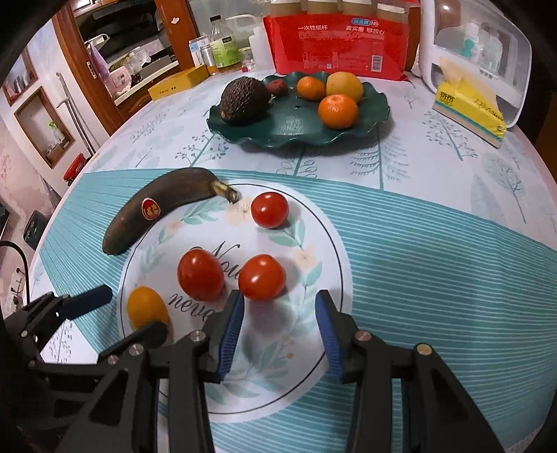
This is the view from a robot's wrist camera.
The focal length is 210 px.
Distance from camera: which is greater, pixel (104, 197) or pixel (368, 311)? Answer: pixel (104, 197)
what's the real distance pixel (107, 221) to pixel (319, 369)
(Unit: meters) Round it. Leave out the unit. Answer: 0.29
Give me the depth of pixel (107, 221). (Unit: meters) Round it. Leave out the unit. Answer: 0.21
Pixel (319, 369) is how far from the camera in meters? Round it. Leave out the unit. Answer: 0.11
